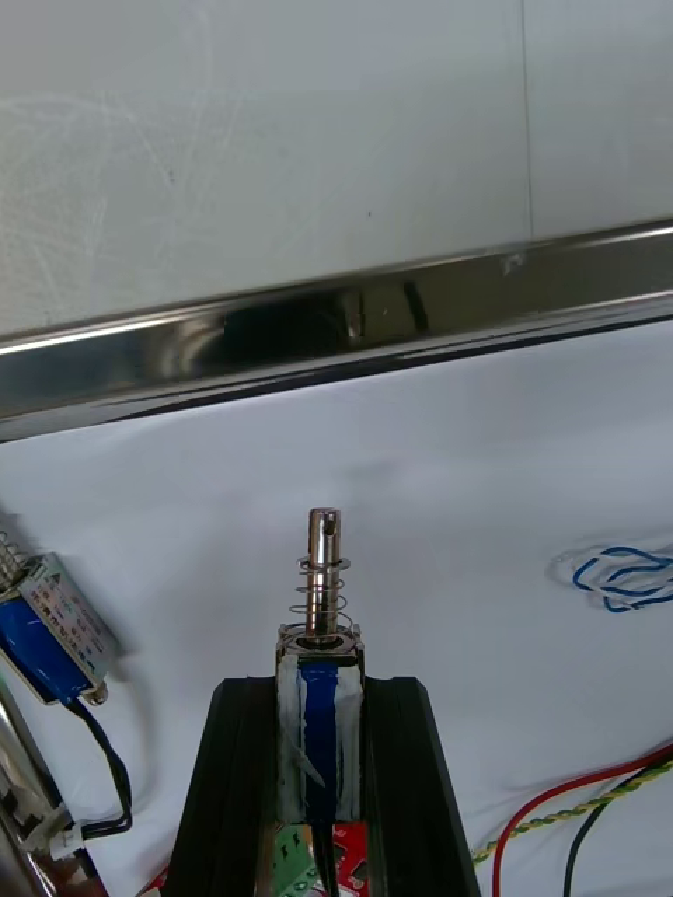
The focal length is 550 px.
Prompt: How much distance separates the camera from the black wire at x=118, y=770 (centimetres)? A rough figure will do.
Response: 13 centimetres

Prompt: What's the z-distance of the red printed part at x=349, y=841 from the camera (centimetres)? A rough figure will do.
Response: 16 centimetres

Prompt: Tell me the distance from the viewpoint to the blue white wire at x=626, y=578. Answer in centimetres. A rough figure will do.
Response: 14 centimetres

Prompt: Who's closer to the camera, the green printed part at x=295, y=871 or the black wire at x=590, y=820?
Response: the green printed part

